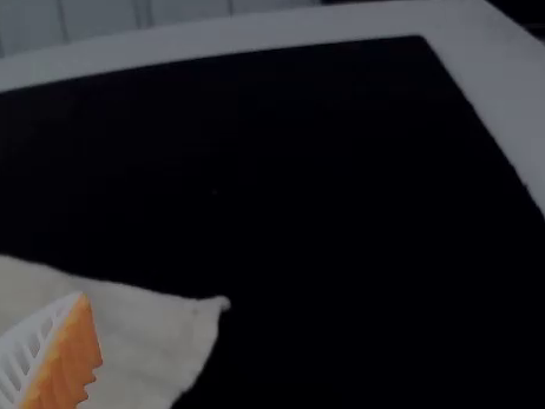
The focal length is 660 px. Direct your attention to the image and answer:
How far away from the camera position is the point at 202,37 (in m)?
1.011

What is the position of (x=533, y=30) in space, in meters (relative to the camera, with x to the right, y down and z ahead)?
(1.408, -0.960, 3.208)

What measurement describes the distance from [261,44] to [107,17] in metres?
2.856

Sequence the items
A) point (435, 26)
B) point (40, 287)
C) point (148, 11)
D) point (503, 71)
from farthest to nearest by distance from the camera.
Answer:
point (148, 11), point (435, 26), point (503, 71), point (40, 287)

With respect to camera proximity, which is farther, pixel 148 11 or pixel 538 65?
pixel 148 11

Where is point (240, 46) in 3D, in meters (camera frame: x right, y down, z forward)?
(-0.050, -0.233, 0.941)

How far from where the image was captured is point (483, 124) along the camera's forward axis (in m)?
0.608

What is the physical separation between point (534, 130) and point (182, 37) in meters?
0.617

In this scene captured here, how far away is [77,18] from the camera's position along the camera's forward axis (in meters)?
3.496

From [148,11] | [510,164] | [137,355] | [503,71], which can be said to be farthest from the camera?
[148,11]

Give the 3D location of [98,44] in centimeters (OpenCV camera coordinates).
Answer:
(-30.9, -27.9, 107.2)

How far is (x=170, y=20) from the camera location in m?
3.527

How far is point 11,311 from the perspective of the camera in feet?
1.401

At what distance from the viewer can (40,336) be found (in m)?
0.112

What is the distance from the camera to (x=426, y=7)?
106.0cm

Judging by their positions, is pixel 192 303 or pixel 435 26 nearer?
pixel 192 303

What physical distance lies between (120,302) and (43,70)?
69.2 centimetres

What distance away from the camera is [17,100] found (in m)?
0.837

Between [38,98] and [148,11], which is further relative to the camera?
[148,11]

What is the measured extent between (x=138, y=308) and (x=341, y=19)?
2.398ft

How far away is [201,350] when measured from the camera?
0.380 metres

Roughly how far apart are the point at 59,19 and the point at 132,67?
296.2 centimetres

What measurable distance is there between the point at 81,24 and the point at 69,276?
3.389m
